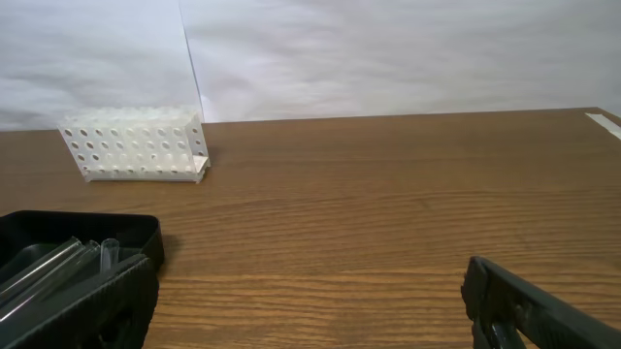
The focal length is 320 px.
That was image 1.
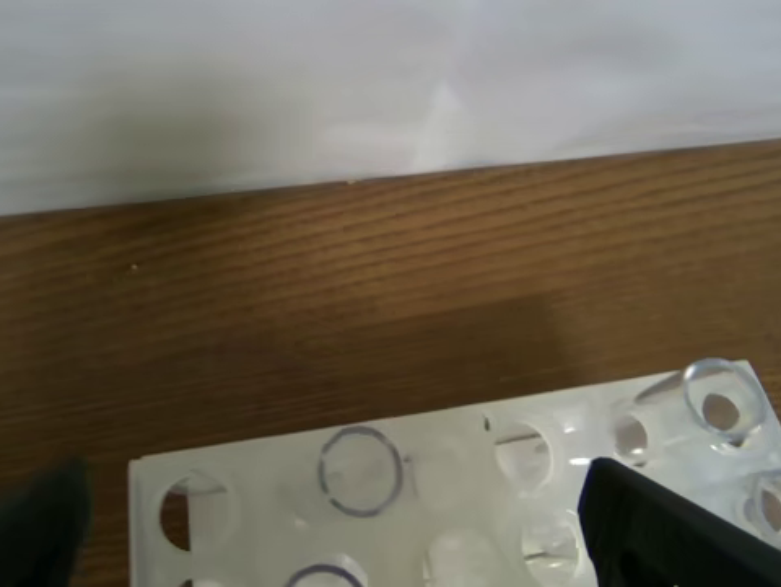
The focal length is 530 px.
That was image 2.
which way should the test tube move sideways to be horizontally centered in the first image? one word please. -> right
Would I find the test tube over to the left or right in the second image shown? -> right
